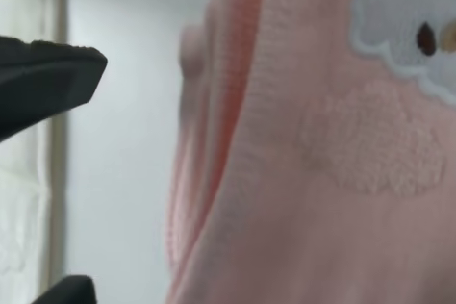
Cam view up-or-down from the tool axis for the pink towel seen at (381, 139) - Up
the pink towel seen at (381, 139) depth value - 14.6 cm
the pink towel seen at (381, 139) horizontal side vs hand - Right
